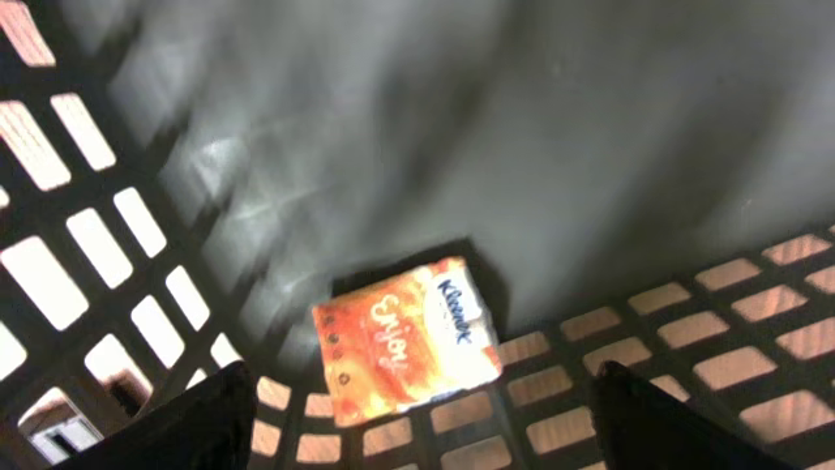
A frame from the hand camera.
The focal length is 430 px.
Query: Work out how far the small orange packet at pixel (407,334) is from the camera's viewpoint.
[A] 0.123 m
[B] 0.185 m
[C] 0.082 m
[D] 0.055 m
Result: B
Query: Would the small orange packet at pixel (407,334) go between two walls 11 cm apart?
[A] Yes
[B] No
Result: A
